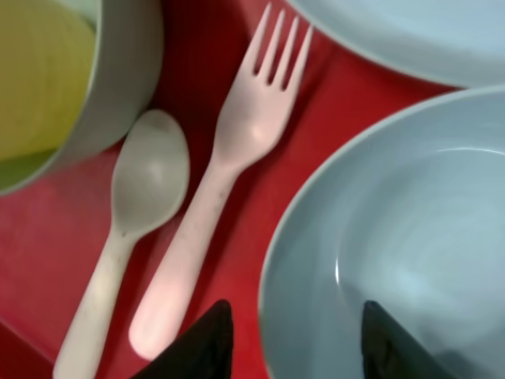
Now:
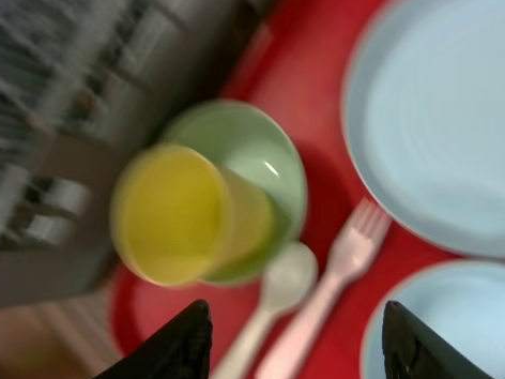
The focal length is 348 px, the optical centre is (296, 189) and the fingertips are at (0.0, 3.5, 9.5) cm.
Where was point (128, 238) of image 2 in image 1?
out of view
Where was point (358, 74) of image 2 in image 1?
out of view
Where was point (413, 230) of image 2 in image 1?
[361, 52]
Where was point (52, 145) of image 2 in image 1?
out of view
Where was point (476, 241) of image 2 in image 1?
[483, 66]
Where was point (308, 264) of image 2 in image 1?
[179, 152]
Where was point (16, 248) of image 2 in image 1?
out of view
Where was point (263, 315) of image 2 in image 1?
[116, 241]
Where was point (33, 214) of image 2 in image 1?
out of view
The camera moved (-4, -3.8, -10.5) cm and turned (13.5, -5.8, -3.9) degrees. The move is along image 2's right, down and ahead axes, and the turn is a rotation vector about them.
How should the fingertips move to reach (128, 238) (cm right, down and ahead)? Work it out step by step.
Match in image 1: out of view, so can't triangulate
Depth by eye ≈ 20.3 cm
Right of the camera = (x - centre x) · depth / focal length = (128 - 296) · 20.3 / 348 = -9.8 cm
Down from the camera = (y - centre y) · depth / focal length = (238 - 189) · 20.3 / 348 = 2.9 cm
From the fingertips = (right, down, depth) - fingertips = (-9.8, 2.9, 20.3) - (0.0, 3.5, 9.5) = (-9.8, -0.6, 10.8) cm
Is that point where the fingertips would close? no
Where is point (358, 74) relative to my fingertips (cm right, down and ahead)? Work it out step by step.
Match in image 1: out of view, so can't triangulate
Depth by eye ≈ 23.5 cm
Right of the camera = (x - centre x) · depth / focal length = (358 - 296) · 23.5 / 348 = 4.2 cm
Down from the camera = (y - centre y) · depth / focal length = (74 - 189) · 23.5 / 348 = -7.8 cm
From the fingertips = (right, down, depth) - fingertips = (4.2, -7.8, 23.5) - (0.0, 3.5, 9.5) = (4.2, -11.3, 14.0) cm
Is that point where the fingertips would close? no
